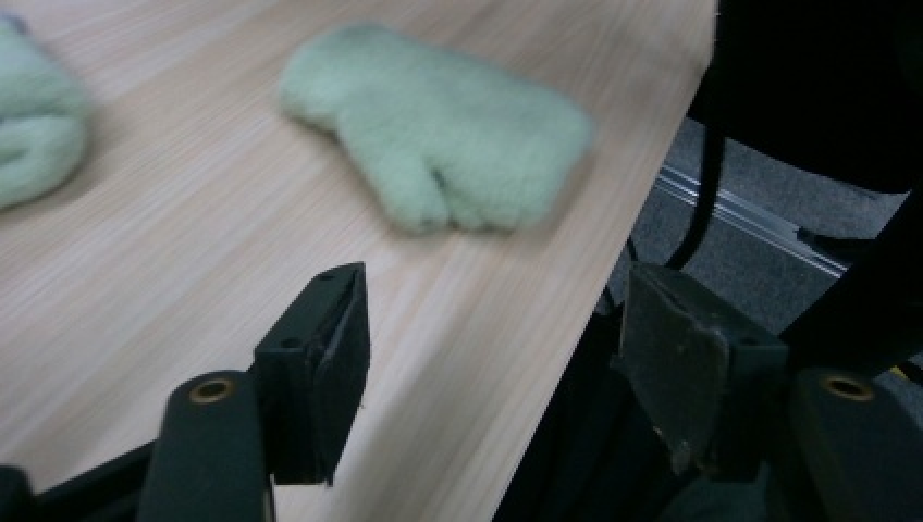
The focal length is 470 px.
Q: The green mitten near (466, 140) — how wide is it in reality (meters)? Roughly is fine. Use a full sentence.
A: From the image, the width of the green mitten near (466, 140) is estimated at 0.11 metres.
